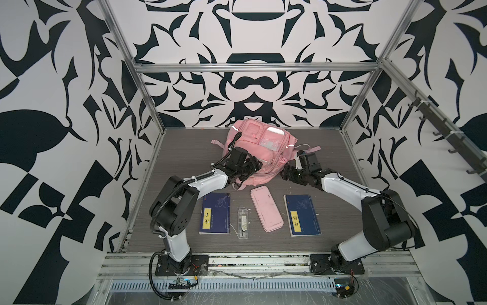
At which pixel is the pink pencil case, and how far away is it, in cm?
(270, 217), 85.6 cm
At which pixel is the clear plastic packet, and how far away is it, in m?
(242, 212), 0.885 m
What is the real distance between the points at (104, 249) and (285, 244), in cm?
72.9
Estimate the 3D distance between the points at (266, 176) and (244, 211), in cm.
20.1
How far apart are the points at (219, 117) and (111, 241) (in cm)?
82.1
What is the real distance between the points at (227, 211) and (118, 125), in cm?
62.3
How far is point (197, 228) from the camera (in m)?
0.82
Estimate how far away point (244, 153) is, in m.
0.74
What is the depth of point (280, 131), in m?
1.18
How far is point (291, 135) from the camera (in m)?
1.15
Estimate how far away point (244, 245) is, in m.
0.81
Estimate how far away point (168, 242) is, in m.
0.56
